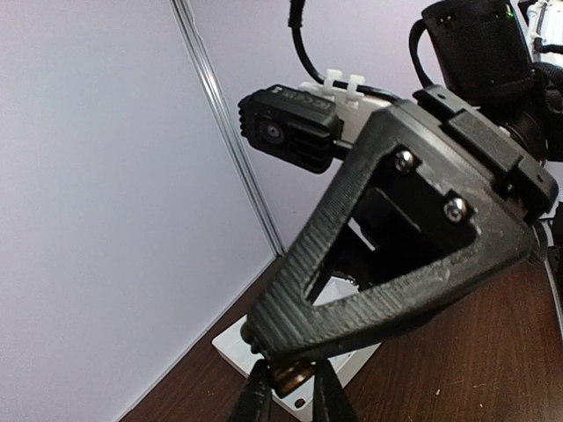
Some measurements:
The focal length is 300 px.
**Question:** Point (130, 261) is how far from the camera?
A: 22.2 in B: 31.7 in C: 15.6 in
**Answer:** A

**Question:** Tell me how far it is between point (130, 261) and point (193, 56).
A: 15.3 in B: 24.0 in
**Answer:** B

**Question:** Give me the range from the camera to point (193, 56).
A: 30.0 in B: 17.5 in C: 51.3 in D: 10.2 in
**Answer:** A

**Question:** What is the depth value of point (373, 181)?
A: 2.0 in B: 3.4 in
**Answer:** B

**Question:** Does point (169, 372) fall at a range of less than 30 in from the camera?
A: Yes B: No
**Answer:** A

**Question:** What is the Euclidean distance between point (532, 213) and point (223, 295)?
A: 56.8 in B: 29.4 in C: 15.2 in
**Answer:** B

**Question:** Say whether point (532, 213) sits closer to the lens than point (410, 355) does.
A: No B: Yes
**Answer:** B

